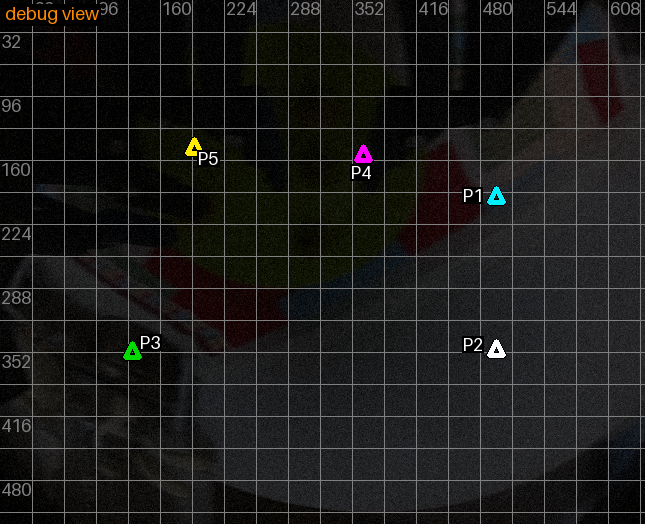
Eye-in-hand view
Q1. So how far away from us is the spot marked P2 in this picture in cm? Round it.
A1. Roughly 15 centimetres from the viewpoint.

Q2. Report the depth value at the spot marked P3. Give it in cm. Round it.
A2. The spot marked P3 sits about 30 centimetres away.

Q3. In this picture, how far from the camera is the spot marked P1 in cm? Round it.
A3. Somewhere near 19 centimetres.

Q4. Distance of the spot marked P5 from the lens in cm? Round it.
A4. The depth is 15 centimetres.

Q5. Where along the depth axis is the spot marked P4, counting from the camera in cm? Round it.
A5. 17 centimetres or so.

